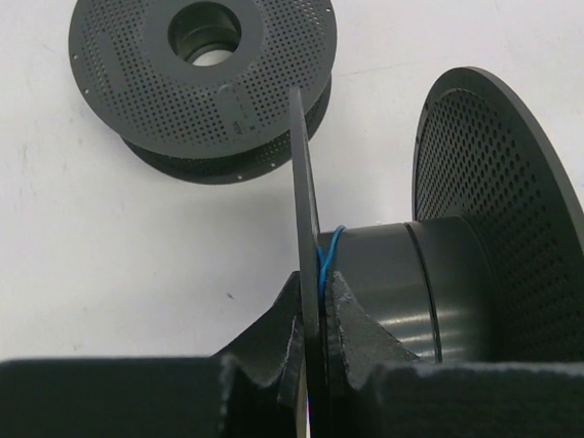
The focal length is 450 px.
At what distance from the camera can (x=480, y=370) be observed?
3.2 cm

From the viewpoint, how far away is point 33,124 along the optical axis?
15.79 inches

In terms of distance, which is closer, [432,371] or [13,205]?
[432,371]

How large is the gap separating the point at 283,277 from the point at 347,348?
0.28 m

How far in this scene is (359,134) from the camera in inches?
15.17

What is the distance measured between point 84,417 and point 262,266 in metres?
0.33

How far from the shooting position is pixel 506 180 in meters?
0.15

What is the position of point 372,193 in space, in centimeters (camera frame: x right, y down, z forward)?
(6.8, -2.2, 37.3)

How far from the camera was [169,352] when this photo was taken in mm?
352

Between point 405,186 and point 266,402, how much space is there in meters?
0.35

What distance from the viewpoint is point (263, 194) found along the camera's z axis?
377 mm

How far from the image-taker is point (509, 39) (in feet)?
1.31

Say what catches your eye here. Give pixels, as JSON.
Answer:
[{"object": "thin blue cable", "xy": [328, 257]}, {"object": "thin flange", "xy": [300, 192]}]

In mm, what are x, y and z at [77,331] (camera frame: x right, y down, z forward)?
(-167, 89, 359)

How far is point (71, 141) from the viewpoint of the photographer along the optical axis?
39.6cm

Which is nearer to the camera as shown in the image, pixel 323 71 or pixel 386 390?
pixel 386 390

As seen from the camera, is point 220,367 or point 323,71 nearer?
point 220,367

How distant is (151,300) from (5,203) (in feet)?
0.49
